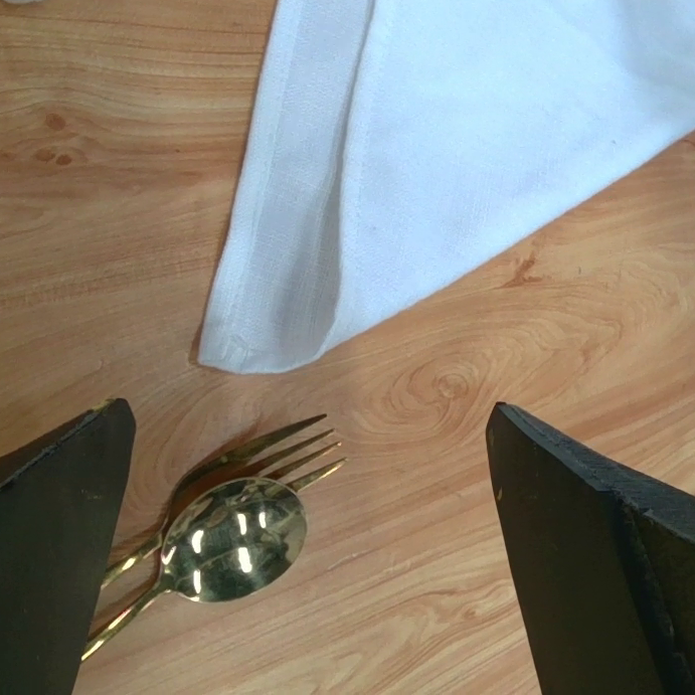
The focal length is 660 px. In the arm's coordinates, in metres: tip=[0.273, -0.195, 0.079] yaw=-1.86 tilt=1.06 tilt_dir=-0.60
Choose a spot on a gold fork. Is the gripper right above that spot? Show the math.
Gold fork: pixel (237, 465)
Spot straight below the gripper: (204, 417)
Error right in the image ≈ 0.012 m
Error up in the image ≈ -0.015 m
Image right, in the arm's axes = (cos(yaw), sin(yaw)) = (cos(-1.86), sin(-1.86)) = (-0.285, -0.958)
Image up, in the arm's axes = (-sin(yaw), cos(yaw)) = (0.958, -0.285)
Move = error right × image right + error up × image up = 0.012 × (-0.285, -0.958) + (-0.015) × (0.958, -0.285) = (-0.018, -0.007) m
Target = tip + move = (0.273, -0.195) + (-0.018, -0.007) = (0.255, -0.202) m
Length of the move = √((-0.018)² + (-0.007)²) = 0.019 m
Lined up (within 0.02 m)? 0.019 < 0.02, so yes
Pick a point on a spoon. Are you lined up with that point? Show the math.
Spoon: pixel (233, 540)
Spot straight below the gripper: (204, 417)
Error right in the image ≈ 0.005 m
Error up in the image ≈ -0.037 m
Image right, in the arm's axes = (cos(yaw), sin(yaw)) = (cos(-1.86), sin(-1.86)) = (-0.285, -0.958)
Image up, in the arm's axes = (-sin(yaw), cos(yaw)) = (0.958, -0.285)
Move = error right × image right + error up × image up = 0.005 × (-0.285, -0.958) + (-0.037) × (0.958, -0.285) = (-0.037, 0.006) m
Target = tip + move = (0.273, -0.195) + (-0.037, 0.006) = (0.236, -0.189) m
Length of the move = √((-0.037)² + 0.006²) = 0.037 m
Lined up (within 0.02 m)? 0.037 ≥ 0.02, so no
